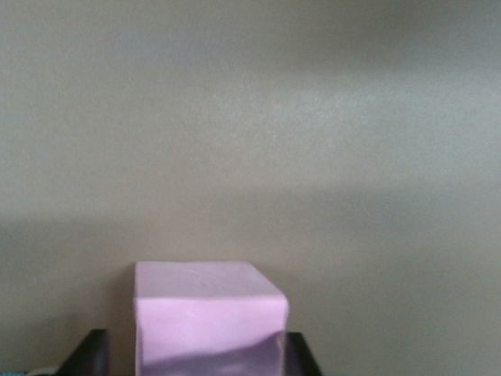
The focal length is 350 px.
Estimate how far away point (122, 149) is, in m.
0.180
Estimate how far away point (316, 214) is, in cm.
20.7
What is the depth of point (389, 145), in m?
0.210
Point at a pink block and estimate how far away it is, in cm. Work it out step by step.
Pixel: (211, 317)
Edges: (137, 348), (279, 348)
Apparent span = 279 - 137 = 142 px
Actual span ≈ 6.0 cm
Depth = focal length · actual span / apparent span = 350 · 6.0 / 142 = 14.8 cm
